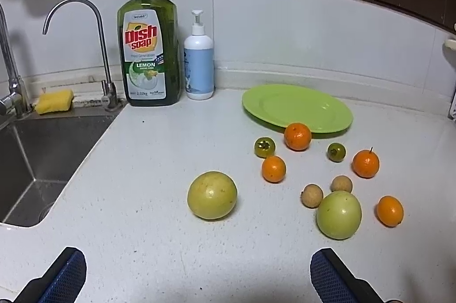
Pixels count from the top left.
### If this photo were printed on clear film and viewed from the front, would the green dish soap bottle at (151, 61) be on the left or right of the yellow sponge? Answer in JSON.
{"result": "right"}

### Tap the green dish soap bottle at (151, 61) on its right side, camera view. Does the green dish soap bottle at (151, 61) end up closer or farther, relative to the yellow sponge? Answer in JSON.
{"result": "closer"}

### Would the yellow sponge need a longer hook than the yellow-green round fruit at (212, 194) to pull it in to the camera? Answer in JSON.
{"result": "yes"}

### Does `assert z(the green dish soap bottle at (151, 61)) <= z(the yellow-green round fruit at (212, 194))` pass, with z the distance along the camera's optical axis? Answer in JSON.
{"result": "no"}

